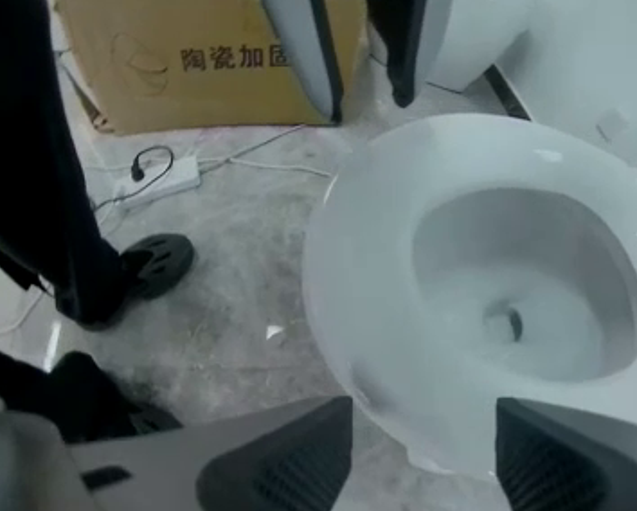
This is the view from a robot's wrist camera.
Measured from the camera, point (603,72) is 471 mm away.
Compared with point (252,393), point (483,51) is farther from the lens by 303 mm.
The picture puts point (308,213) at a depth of 675 mm.
